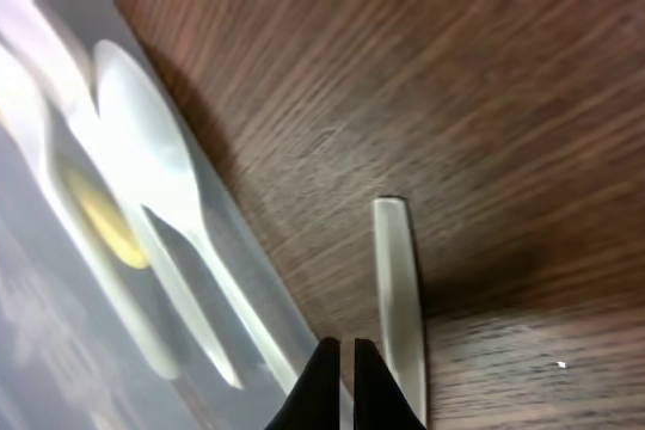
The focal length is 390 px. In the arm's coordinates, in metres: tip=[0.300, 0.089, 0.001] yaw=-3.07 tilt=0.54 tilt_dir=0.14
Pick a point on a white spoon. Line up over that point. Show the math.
White spoon: at (30, 109)
Spot straight below the gripper: (373, 321)
Offset right in the picture ≈ -0.129 m
Offset up in the picture ≈ 0.045 m
Picture right, in the arm's axes = (cos(yaw), sin(yaw)) = (cos(-3.07), sin(-3.07)) = (-0.997, -0.072)
Picture up, in the arm's axes = (-sin(yaw), cos(yaw)) = (0.072, -0.997)
Move = offset right × picture right + offset up × picture up = -0.129 × (-0.997, -0.072) + 0.045 × (0.072, -0.997) = (0.132, -0.036) m
New position = tip + move = (0.300, 0.089) + (0.132, -0.036) = (0.432, 0.053) m
Length of the move = √(0.132² + (-0.036)²) = 0.137 m
Lined up already (within 0.02 m)? 0.137 ≥ 0.02, so no
